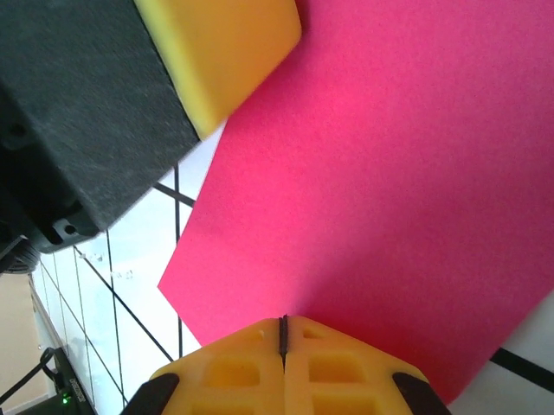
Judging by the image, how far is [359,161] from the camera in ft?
0.274

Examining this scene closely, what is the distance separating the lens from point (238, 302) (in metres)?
0.132

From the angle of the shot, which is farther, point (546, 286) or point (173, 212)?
point (173, 212)

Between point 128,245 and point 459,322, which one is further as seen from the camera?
point 128,245

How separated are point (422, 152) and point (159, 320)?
175mm

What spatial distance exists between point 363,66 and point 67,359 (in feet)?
1.801

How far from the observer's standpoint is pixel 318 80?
0.088m

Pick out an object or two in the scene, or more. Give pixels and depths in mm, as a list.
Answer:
- paper (372, 199): 83 mm

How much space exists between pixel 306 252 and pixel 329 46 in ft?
0.182

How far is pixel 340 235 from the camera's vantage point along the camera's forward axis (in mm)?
92

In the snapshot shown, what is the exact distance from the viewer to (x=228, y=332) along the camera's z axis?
0.141 meters

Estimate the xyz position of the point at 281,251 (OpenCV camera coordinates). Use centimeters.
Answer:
(0.2, 1.3, 10.9)

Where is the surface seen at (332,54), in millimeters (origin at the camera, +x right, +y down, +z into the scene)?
(14, -38, 83)

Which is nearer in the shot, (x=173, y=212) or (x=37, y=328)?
(x=173, y=212)

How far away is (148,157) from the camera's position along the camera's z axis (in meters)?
0.074

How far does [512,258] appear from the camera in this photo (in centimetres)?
6.3

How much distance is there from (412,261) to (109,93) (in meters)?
0.073

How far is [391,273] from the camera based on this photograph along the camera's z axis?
82 mm
